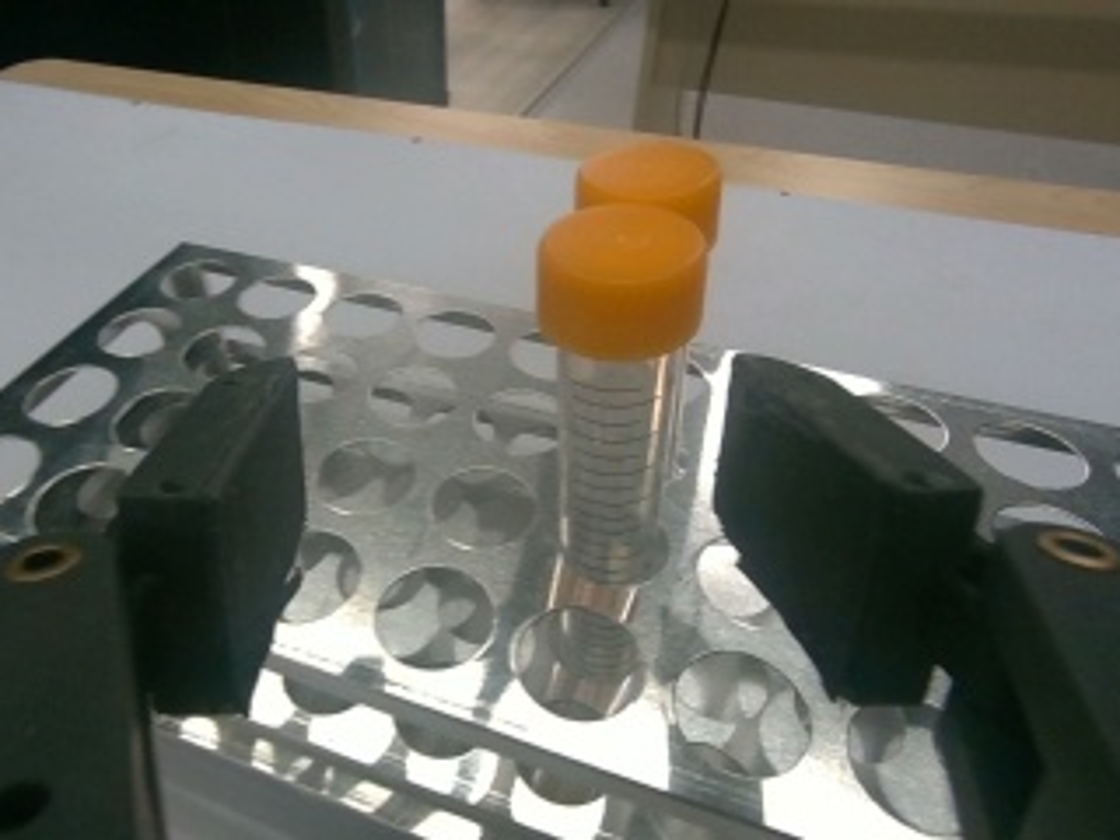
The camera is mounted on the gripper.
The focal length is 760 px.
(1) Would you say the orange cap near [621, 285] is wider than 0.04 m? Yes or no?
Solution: no
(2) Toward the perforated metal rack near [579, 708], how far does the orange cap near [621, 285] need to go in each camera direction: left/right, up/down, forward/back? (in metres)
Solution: 0.001 m left, 0.056 m down, 0.020 m forward
